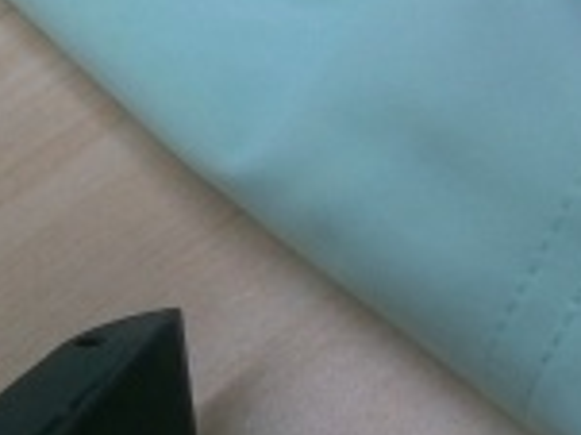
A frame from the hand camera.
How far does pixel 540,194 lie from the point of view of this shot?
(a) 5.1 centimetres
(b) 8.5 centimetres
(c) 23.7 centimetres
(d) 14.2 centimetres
(b)

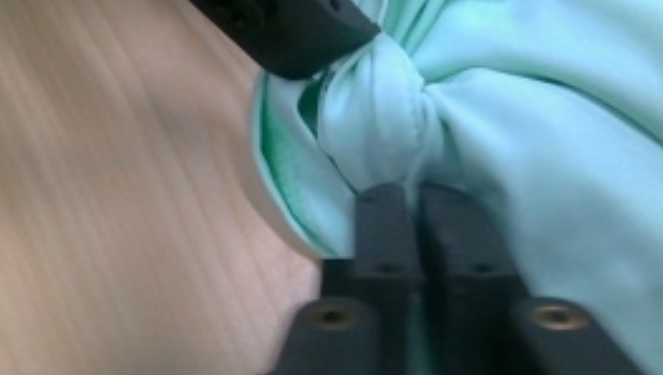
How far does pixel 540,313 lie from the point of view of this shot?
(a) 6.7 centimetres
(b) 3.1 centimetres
(a)

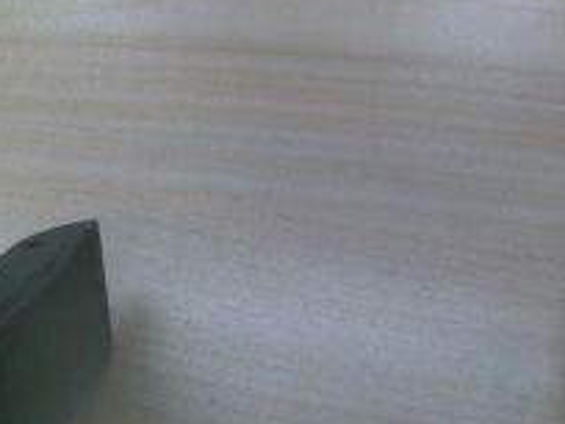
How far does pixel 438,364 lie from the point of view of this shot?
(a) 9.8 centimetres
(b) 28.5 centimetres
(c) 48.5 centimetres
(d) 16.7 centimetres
(a)

